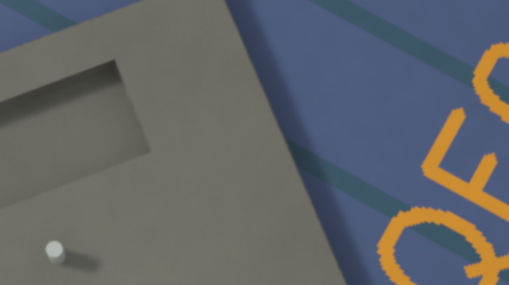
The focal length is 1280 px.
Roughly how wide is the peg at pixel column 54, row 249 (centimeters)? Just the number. 0.4
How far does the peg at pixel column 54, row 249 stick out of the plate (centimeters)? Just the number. 0.8
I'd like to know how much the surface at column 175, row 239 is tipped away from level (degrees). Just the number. 0
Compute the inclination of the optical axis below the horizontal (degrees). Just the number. 74
